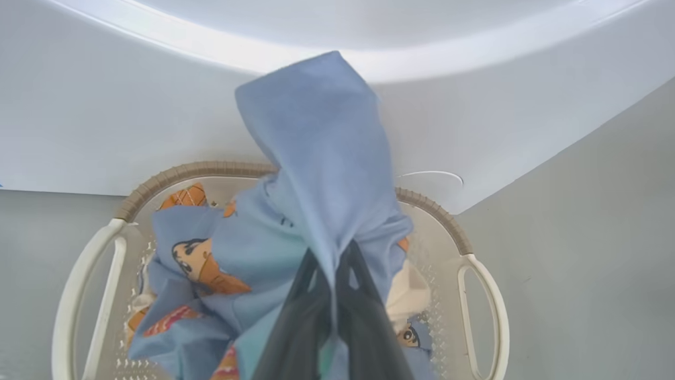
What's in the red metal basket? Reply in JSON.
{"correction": "The basket is not red metal; it is off-white and looks like plastic.", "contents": "blue patterned fabric"}
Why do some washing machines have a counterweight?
A counterweight adds mass that helps keep the machine steady and reduces shaking during the spin cycle.
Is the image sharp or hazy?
The image looks somewhat hazy and soft, with a washed-out look.
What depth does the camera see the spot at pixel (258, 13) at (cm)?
approx. 17.8 centimetres
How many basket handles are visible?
Two handles
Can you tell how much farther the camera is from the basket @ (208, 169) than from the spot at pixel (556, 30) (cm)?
approx. 6.6 centimetres
